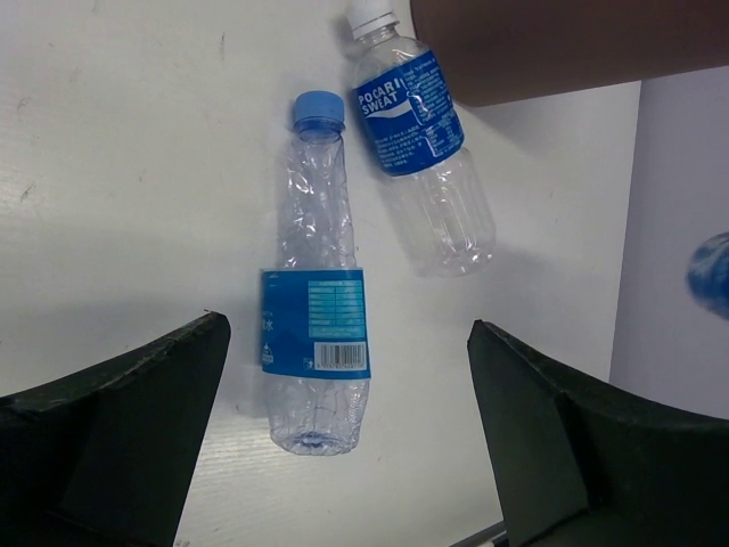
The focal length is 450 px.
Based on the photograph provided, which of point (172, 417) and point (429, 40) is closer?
point (172, 417)

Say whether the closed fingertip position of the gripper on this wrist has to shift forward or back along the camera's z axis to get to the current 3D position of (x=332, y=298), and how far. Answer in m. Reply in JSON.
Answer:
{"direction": "forward", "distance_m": 0.108}

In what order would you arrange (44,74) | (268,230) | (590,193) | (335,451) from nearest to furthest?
(44,74) → (335,451) → (268,230) → (590,193)

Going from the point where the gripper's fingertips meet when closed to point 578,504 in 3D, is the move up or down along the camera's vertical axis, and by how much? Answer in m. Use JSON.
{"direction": "down", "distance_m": 0.021}

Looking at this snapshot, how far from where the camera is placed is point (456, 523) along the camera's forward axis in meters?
0.46

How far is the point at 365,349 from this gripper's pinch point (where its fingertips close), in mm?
113

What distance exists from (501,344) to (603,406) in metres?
0.04

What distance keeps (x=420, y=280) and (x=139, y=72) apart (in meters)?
0.26

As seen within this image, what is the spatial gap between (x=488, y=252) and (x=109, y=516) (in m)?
0.32

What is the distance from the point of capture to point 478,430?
480mm

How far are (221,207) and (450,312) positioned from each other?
0.808 feet

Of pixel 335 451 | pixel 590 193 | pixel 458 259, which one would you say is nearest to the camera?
pixel 335 451

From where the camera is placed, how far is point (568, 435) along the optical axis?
0.08 metres

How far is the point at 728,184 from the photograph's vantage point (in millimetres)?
700

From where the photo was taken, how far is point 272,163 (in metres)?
0.29

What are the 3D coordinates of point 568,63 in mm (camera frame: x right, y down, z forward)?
(147, -155, 319)

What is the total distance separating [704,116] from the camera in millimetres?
731

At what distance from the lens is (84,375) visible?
92 millimetres

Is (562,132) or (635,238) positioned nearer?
(562,132)

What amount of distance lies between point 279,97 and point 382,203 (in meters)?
0.11

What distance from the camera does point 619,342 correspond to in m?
0.78

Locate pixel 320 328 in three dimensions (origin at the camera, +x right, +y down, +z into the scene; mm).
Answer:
(-25, 29, 259)

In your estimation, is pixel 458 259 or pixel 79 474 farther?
pixel 458 259

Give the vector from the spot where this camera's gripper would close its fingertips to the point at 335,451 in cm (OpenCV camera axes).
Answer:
(-1.1, 8.4, 11.0)

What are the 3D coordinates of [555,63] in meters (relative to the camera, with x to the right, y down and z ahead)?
(0.140, -0.157, 0.324)

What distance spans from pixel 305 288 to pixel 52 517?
0.20 m

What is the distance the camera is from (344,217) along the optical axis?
284 millimetres
